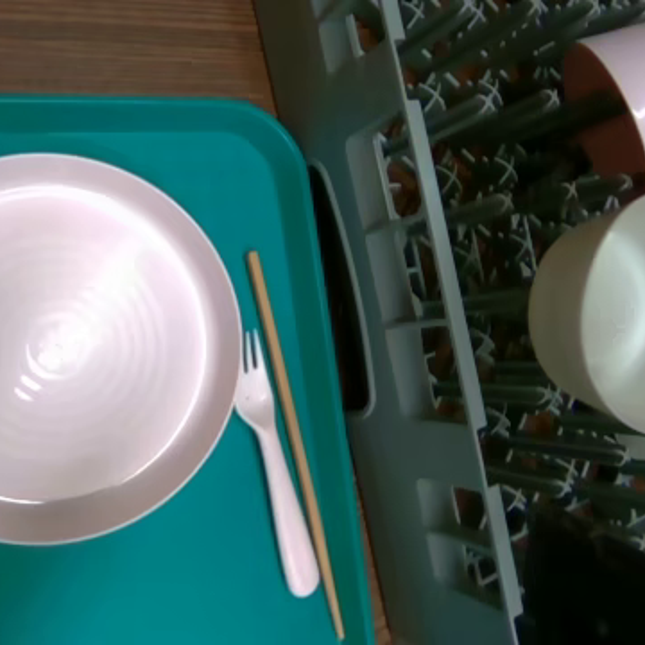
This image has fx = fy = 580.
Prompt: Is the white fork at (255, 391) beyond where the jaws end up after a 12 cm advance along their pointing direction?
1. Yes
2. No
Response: 1

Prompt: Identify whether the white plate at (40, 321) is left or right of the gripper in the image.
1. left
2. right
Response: 1

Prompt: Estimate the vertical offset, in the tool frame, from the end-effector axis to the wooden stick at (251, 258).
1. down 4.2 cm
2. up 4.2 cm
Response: 1

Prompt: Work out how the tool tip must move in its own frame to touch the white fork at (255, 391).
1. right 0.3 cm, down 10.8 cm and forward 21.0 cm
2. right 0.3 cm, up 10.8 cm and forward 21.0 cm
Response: 1

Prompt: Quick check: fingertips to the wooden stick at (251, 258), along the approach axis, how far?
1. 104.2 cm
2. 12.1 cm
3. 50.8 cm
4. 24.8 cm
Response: 4

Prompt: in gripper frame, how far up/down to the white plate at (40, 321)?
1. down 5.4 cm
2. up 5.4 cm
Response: 1

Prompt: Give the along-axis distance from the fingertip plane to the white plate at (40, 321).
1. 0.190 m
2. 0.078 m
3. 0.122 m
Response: 1

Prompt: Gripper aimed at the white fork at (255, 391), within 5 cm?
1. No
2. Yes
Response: 1

